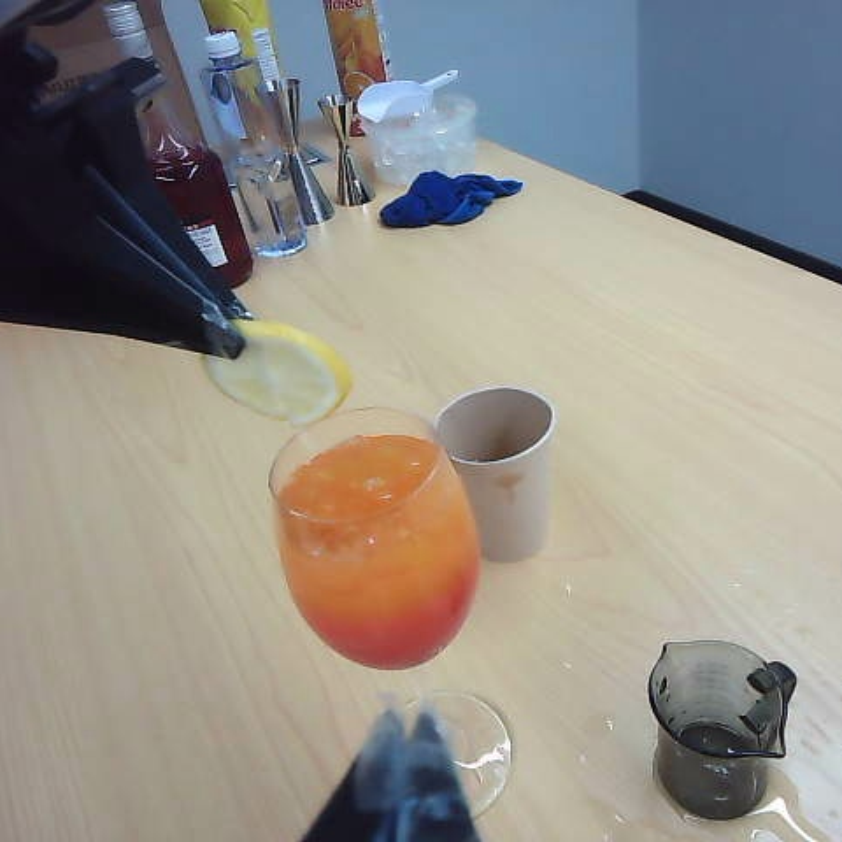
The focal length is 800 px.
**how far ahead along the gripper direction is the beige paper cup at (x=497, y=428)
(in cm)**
37.7 cm more.

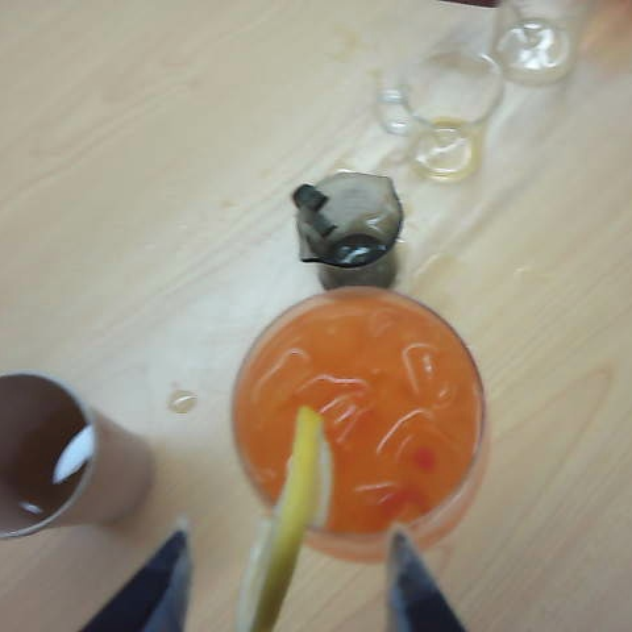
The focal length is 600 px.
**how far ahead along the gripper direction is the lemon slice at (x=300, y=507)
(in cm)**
2.1 cm more.

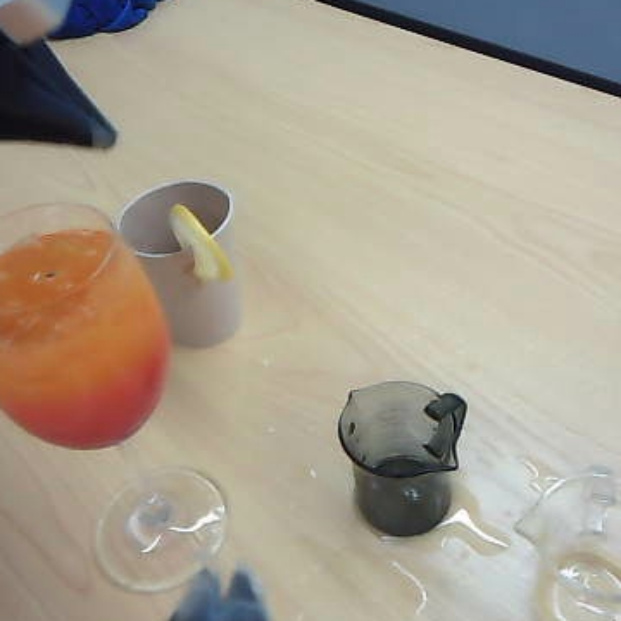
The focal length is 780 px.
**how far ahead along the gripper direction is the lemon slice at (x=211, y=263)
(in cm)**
33.7 cm more.

